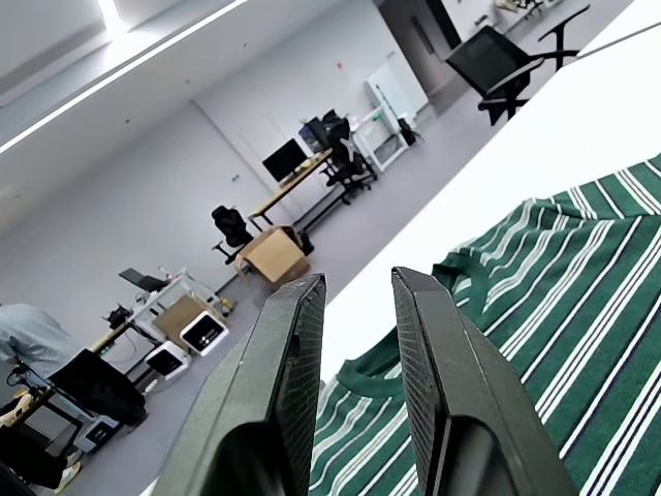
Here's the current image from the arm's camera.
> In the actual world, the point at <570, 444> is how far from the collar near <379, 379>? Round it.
16 centimeters
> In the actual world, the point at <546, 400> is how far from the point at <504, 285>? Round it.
12 centimeters
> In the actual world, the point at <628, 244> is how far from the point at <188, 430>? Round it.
32 centimeters
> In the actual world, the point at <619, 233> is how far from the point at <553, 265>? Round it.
5 centimeters
